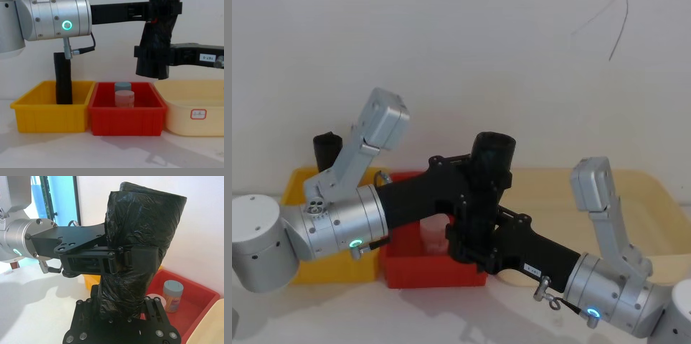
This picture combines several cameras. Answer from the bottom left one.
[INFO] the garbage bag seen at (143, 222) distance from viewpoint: 87mm
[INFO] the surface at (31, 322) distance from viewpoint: 373mm
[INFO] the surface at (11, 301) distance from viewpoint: 442mm
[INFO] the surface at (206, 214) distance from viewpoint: 340mm
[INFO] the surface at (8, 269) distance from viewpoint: 599mm
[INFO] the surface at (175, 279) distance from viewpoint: 426mm
